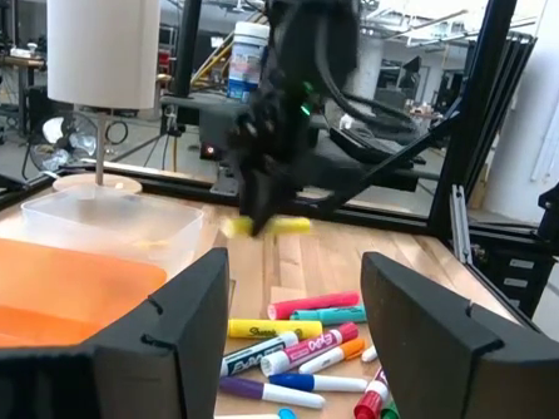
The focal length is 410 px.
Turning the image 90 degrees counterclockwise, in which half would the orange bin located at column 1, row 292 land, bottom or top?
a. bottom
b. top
a.
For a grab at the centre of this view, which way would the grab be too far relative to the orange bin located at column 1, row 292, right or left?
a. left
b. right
b.
